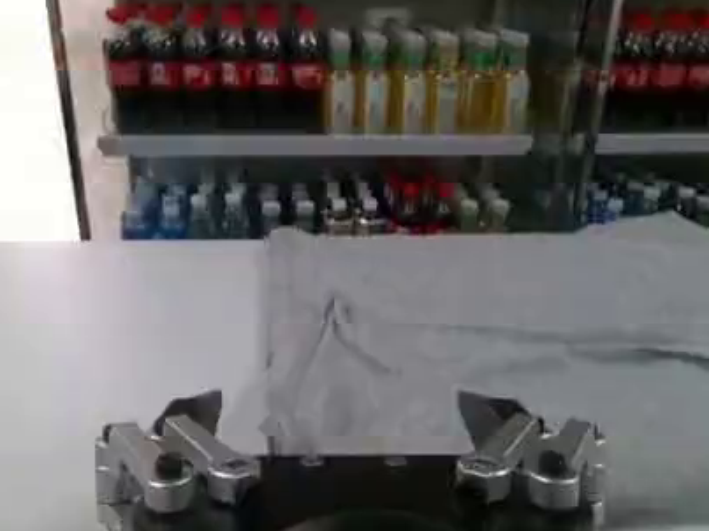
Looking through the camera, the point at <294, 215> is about one hundred twenty-six centimetres away.
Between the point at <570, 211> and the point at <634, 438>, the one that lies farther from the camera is the point at <570, 211>.
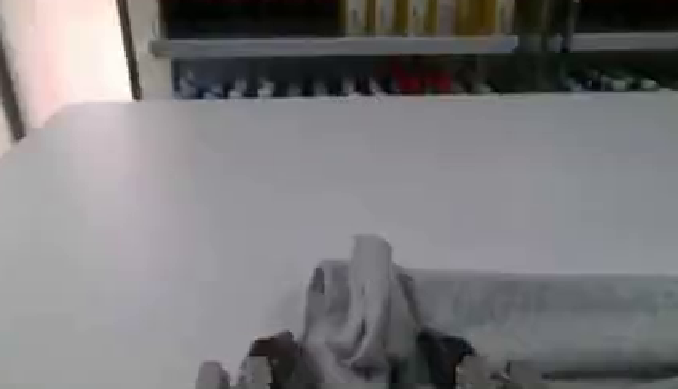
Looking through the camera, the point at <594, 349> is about twenty-one centimetres away.
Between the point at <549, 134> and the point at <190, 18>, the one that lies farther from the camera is the point at <190, 18>.
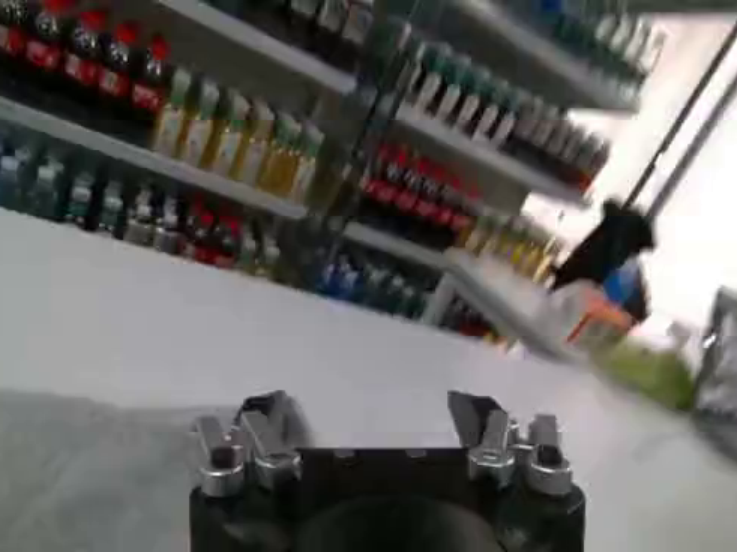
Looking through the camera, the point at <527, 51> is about one hundred fifty-two centimetres away.
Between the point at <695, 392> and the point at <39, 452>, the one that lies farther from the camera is the point at <695, 392>.
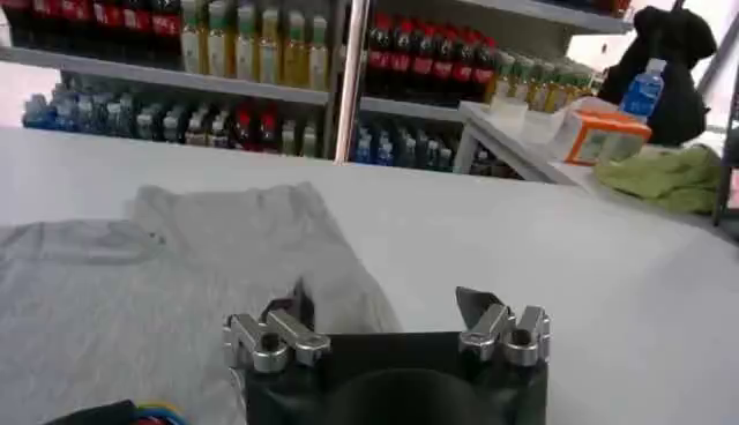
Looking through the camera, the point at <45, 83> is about one hundred sixty centimetres away.
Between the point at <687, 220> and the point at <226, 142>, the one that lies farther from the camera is the point at <226, 142>.
